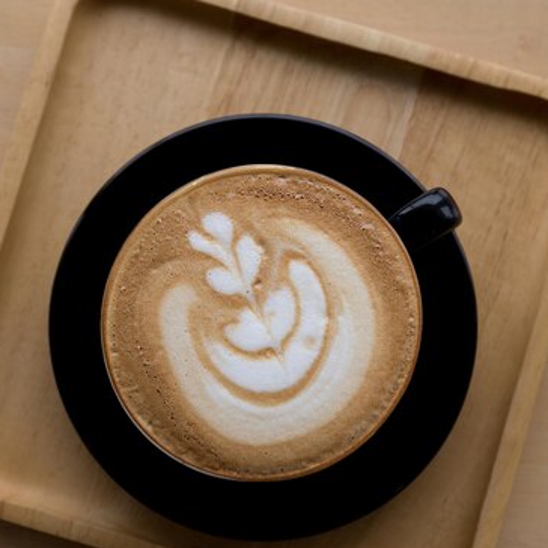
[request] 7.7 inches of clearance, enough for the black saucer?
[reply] Yep
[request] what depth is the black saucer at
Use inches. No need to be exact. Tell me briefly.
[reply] Estimated at 21 inches.
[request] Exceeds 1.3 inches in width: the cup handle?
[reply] Nope
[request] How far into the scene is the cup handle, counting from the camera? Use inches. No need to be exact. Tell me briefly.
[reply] 20 inches, roughly.
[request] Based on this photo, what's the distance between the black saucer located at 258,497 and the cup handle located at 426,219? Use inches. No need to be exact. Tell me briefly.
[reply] Somewhere around 5 inches.
